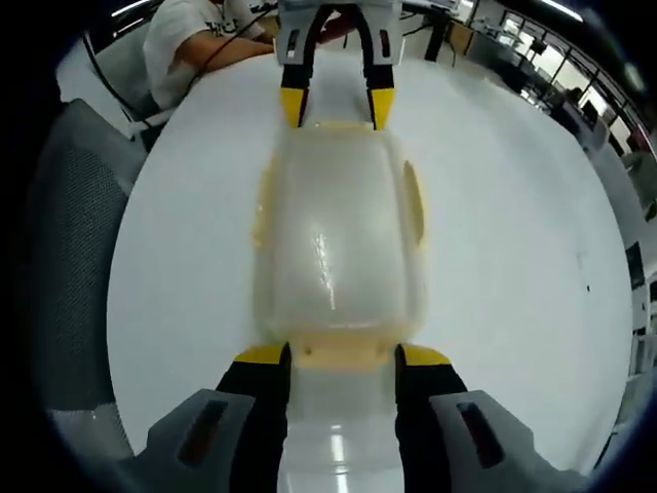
which one closer to camera, the spot at pixel 509,223 or the spot at pixel 381,352?
Answer: The spot at pixel 381,352.
What depth does the camera see the spot at pixel 305,117 at?
Answer: 0.195 m.
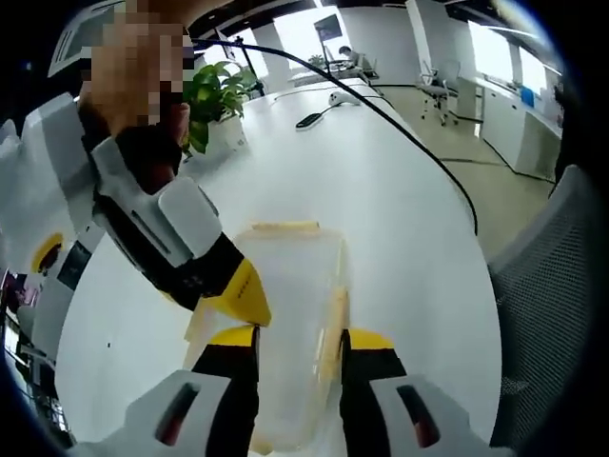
which one closer to camera, the spot at pixel 392,88 or the spot at pixel 394,248?
Answer: The spot at pixel 394,248.
What depth does the camera see the spot at pixel 259,135 at?
Answer: 0.603 m.
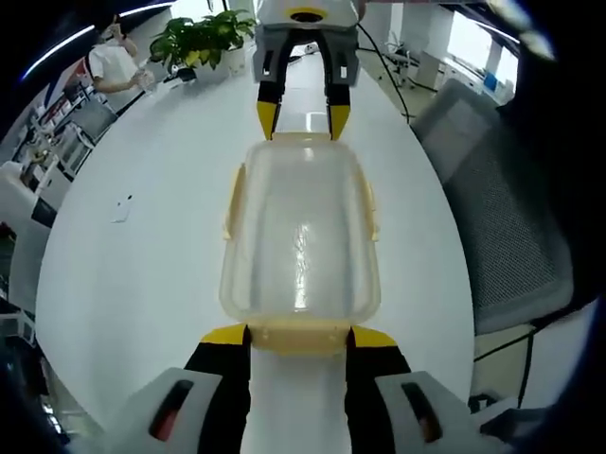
which one closer to camera, the spot at pixel 222,323 or the spot at pixel 395,200?
Answer: The spot at pixel 222,323.
What depth does the camera see the spot at pixel 387,199 at?
Answer: 0.266 m.
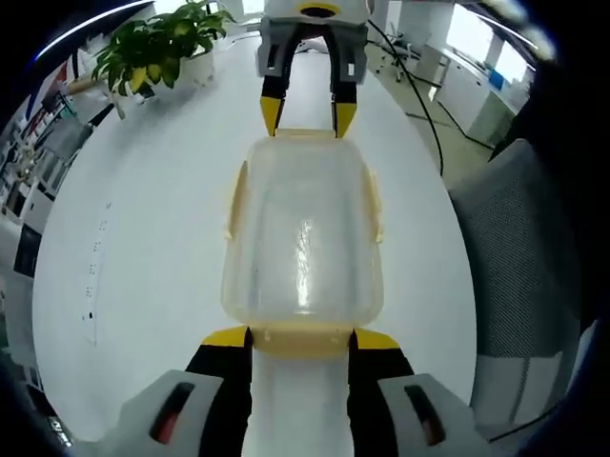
which one closer to camera, the spot at pixel 363,228 or the spot at pixel 217,153?
Answer: The spot at pixel 363,228.
What depth does the camera see the spot at pixel 138,259 at?
Answer: 0.216 m.
